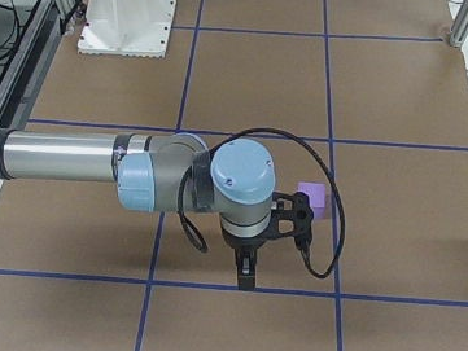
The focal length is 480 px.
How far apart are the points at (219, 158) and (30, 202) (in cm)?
73.5
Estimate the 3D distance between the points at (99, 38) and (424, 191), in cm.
100.7
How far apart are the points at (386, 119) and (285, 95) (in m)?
0.278
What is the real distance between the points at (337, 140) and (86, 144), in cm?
70.7
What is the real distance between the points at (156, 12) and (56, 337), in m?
0.926
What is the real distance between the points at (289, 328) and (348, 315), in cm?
12.3
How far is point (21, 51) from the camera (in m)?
2.435
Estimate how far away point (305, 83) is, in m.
1.346
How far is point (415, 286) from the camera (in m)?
1.014
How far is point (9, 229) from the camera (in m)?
1.086
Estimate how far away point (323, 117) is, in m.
1.279
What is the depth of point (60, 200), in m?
1.133
